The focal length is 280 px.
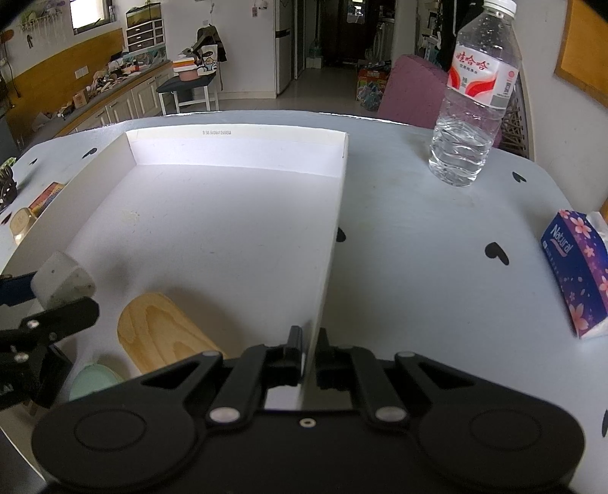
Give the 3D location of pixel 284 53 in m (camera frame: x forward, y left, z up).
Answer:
(2.107, 0.247, 1.966)

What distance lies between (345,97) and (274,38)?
0.878 meters

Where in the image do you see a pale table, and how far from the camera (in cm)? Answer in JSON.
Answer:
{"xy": [437, 266], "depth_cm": 20.3}

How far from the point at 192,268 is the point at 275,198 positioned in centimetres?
9.6

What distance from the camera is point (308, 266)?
0.199m

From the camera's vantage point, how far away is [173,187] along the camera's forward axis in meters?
0.256

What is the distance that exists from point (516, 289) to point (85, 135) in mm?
711

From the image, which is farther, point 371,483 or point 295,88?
point 295,88

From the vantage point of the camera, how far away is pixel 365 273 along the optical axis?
199mm

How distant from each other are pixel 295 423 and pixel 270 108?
2.474m

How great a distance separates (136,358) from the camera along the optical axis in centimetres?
12.9

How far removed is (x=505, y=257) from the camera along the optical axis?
0.212m

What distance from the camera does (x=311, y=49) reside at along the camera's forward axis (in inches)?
113.91

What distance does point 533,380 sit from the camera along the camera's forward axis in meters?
0.141

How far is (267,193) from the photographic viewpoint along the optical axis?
24.9 centimetres

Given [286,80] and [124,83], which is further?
[286,80]

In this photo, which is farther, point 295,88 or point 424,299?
point 295,88

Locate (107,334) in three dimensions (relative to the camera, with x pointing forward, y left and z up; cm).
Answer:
(15.7, 14.3, -4.9)
